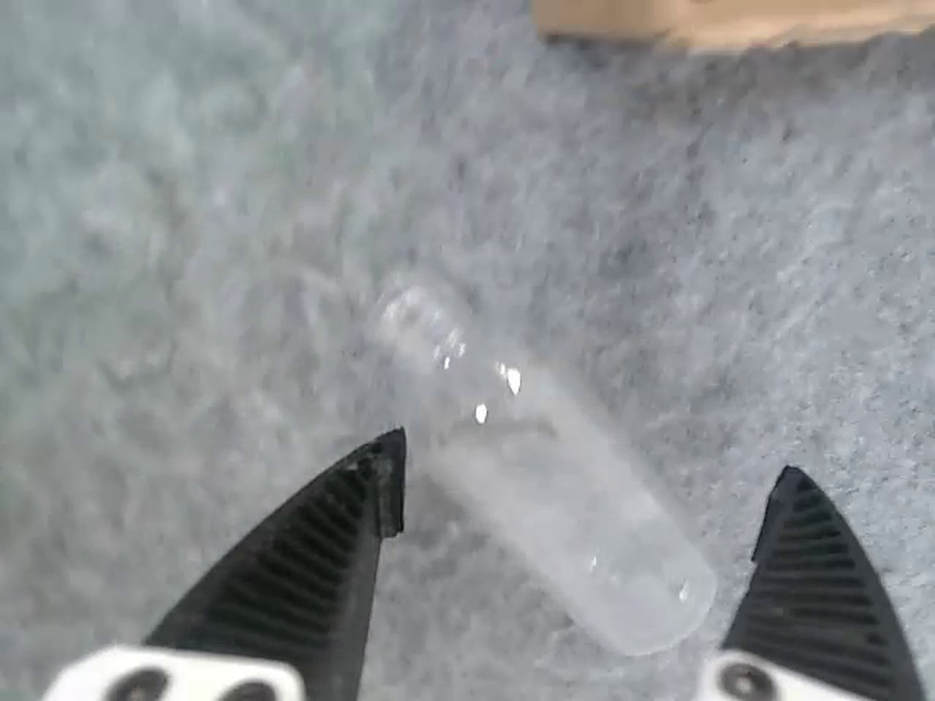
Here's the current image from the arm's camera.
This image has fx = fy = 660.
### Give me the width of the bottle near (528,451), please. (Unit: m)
0.051 metres

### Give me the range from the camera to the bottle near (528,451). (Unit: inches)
7.7 inches

